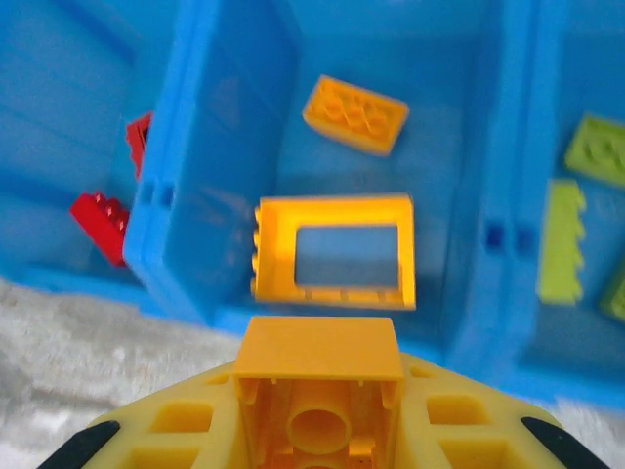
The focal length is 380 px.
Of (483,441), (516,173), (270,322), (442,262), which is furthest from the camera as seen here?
(442,262)

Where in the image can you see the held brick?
[317,357]

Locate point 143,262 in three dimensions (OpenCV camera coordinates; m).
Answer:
(-0.078, 0.013, 0.174)

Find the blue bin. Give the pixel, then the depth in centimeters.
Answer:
(187, 283), 19.0 centimeters

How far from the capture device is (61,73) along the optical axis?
10.56 inches

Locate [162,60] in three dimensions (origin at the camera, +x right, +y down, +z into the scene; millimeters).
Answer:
(-129, -149, 322)

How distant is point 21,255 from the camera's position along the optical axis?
0.255m

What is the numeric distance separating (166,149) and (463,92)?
0.196 meters

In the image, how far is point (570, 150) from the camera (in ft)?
0.738

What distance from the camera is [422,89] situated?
265 millimetres

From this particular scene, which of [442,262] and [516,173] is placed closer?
[516,173]

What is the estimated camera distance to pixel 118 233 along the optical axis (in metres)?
0.272

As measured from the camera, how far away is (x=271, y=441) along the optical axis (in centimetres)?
8.1

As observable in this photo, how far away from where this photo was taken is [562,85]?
0.795 feet

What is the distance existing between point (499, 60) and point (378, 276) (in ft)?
0.465

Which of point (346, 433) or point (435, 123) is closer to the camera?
point (346, 433)

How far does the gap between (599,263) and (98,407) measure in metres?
0.363

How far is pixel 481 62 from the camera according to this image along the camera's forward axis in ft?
0.685

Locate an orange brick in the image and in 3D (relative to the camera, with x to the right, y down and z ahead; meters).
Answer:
(354, 114), at (0.027, -0.080, 0.254)

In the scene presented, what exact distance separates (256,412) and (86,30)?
323 mm
